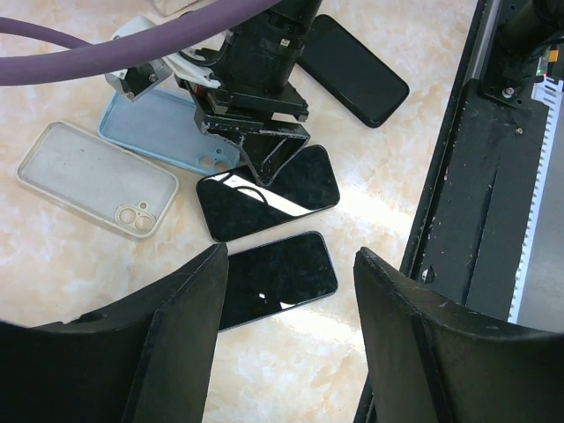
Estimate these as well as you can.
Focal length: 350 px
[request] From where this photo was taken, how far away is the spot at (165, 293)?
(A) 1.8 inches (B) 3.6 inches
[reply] (B) 3.6 inches
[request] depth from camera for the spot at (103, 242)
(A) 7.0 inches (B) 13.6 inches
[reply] (B) 13.6 inches
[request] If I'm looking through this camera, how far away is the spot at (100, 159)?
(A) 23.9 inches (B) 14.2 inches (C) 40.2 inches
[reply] (B) 14.2 inches
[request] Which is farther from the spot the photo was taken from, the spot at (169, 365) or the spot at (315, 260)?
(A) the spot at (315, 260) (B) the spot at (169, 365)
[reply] (A) the spot at (315, 260)
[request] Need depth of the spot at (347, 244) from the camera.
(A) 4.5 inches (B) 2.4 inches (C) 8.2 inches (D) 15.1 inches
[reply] (D) 15.1 inches
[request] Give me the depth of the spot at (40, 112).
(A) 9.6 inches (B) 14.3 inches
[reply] (B) 14.3 inches
